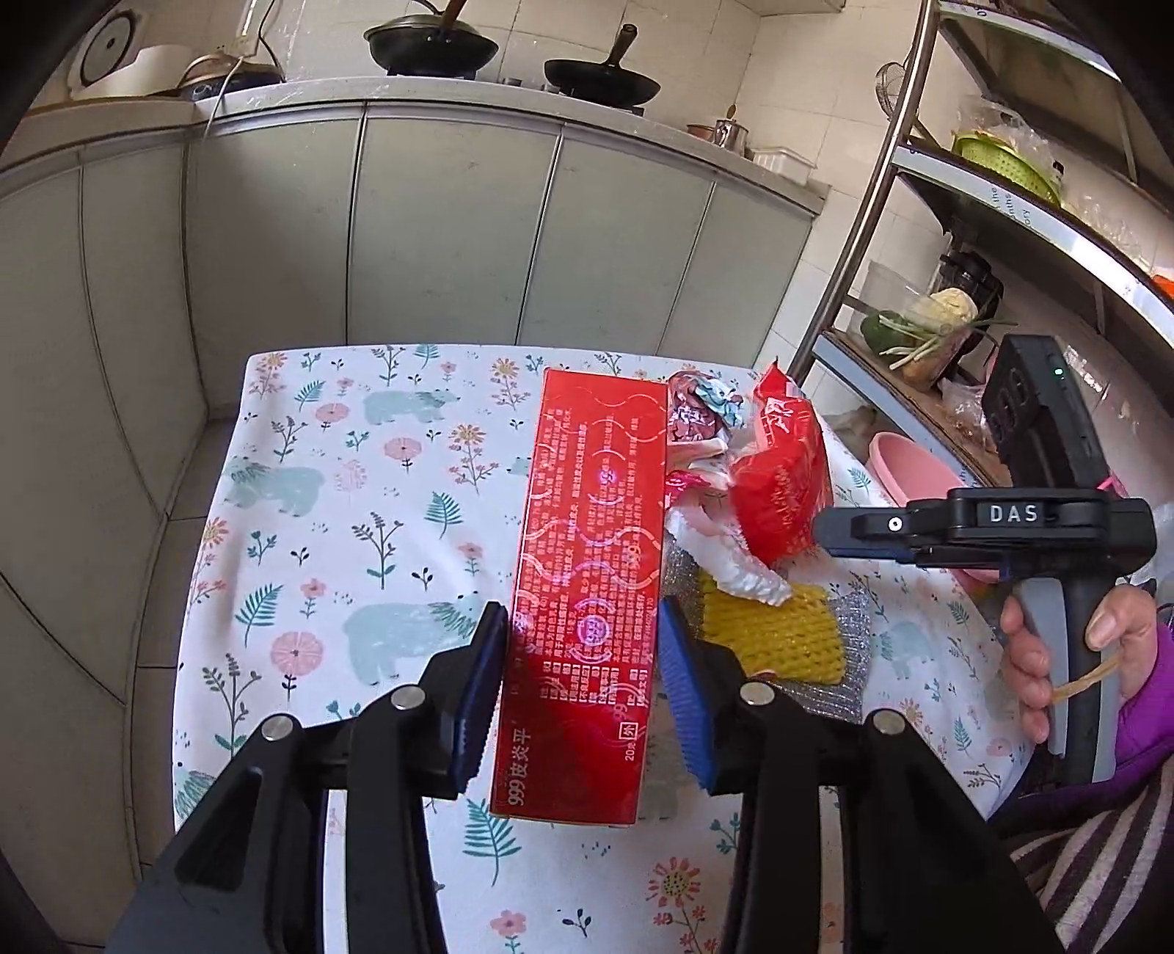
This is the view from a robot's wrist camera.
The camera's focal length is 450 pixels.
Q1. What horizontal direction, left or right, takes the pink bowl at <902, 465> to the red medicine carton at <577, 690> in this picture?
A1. left

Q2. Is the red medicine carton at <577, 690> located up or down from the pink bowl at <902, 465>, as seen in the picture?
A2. down

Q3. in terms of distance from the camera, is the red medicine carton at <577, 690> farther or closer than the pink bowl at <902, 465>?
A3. closer

